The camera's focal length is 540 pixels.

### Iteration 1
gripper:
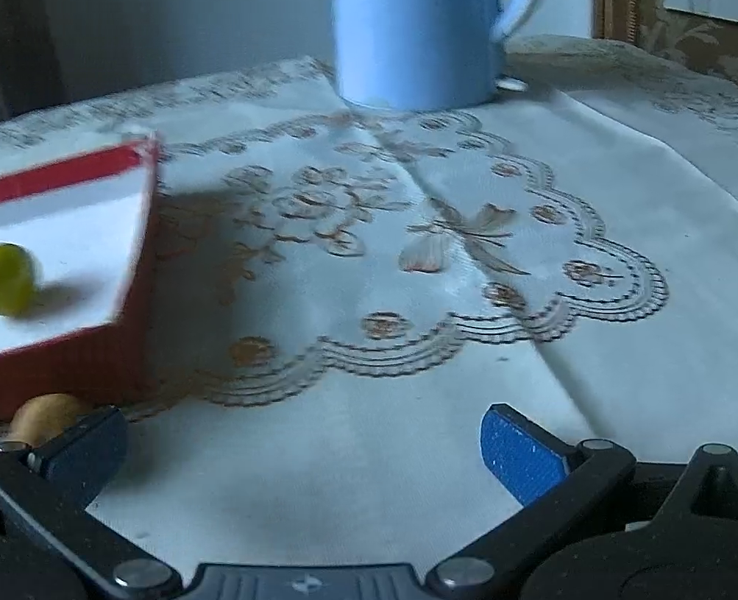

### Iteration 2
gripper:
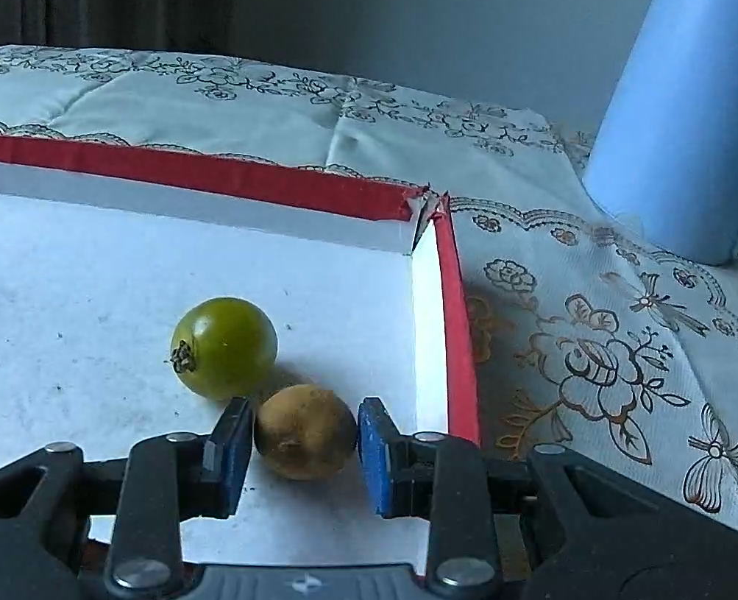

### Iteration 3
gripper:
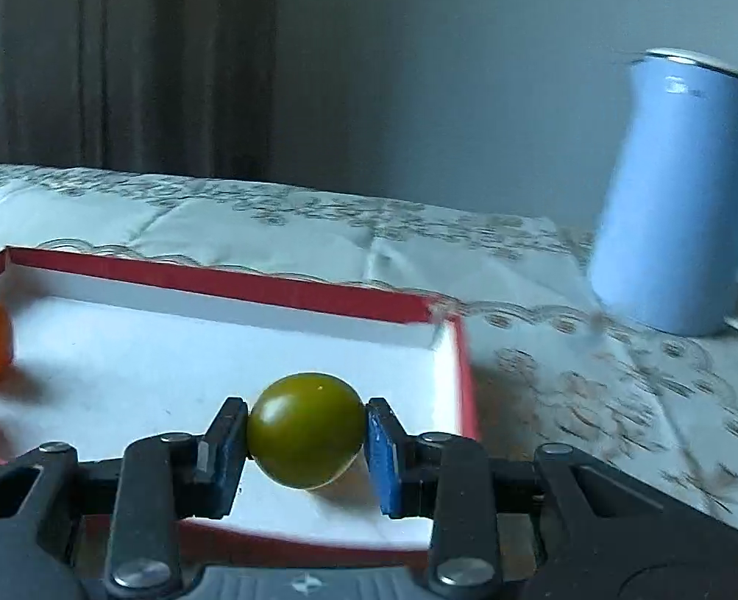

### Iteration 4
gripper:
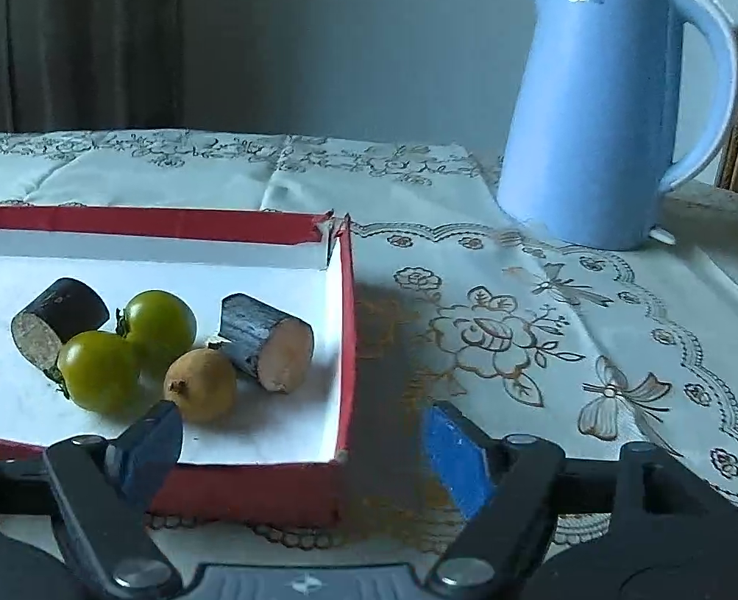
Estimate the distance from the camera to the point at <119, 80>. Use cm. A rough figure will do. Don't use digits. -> one hundred eight centimetres
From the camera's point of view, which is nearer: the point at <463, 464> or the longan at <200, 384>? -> the point at <463, 464>
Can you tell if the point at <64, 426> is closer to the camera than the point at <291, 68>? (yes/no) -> yes
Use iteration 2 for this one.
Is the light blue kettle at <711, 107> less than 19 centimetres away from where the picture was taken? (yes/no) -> no
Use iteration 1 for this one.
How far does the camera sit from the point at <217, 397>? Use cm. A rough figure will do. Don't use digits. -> nineteen centimetres
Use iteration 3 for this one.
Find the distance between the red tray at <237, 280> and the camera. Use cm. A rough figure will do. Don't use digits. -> thirty-four centimetres
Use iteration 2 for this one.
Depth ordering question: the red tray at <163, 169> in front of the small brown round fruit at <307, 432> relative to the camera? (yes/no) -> no
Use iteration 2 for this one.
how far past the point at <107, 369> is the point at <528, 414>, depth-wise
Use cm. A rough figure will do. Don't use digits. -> three centimetres
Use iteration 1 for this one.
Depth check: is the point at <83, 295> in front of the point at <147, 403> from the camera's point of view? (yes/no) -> no
